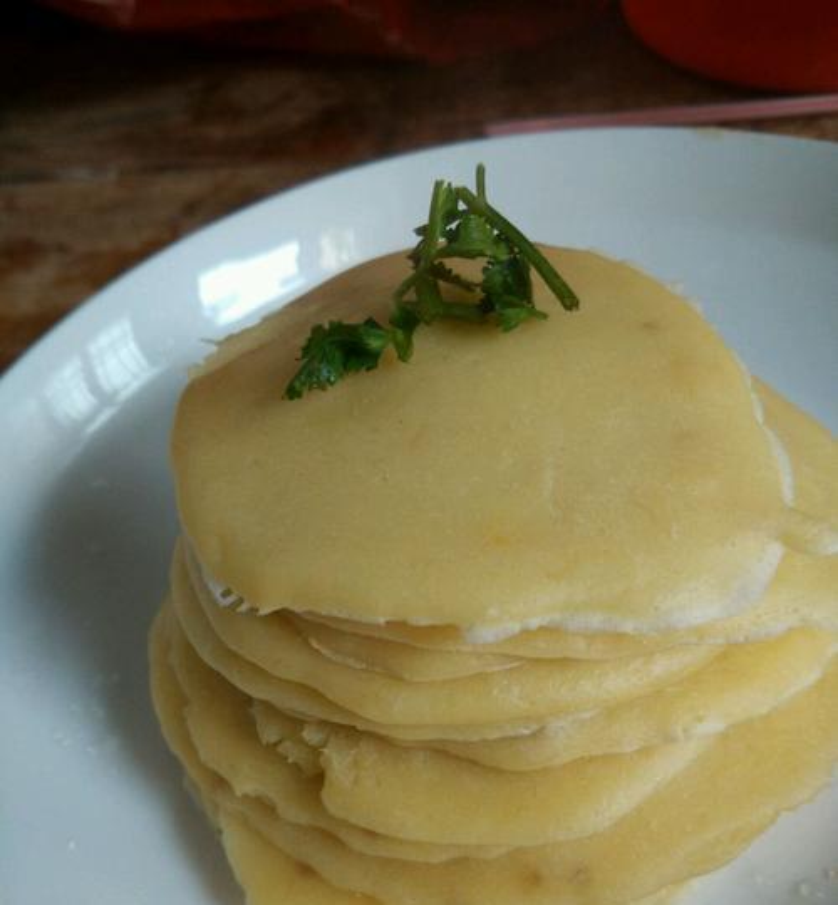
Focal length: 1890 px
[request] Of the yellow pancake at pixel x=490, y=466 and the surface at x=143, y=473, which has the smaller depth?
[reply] Out of the yellow pancake at pixel x=490, y=466 and the surface at x=143, y=473, closest to the camera is the yellow pancake at pixel x=490, y=466.
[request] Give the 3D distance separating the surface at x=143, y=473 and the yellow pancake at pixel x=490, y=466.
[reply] Measured in 3D, the distance from the surface at x=143, y=473 to the yellow pancake at pixel x=490, y=466 is 12.5 centimeters.
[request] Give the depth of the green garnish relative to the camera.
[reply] The camera is separated from the green garnish by 33.2 centimeters.
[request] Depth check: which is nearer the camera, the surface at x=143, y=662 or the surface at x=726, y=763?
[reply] Depth-wise, of the surface at x=143, y=662 and the surface at x=726, y=763, the nearer is the surface at x=726, y=763.
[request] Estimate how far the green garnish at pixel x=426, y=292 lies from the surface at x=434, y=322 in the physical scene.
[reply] The green garnish at pixel x=426, y=292 lies at a distance from the surface at x=434, y=322 of about 0.8 centimeters.
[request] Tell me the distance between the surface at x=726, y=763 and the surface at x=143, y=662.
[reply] The vector from the surface at x=726, y=763 to the surface at x=143, y=662 has a length of 12.1 centimeters.
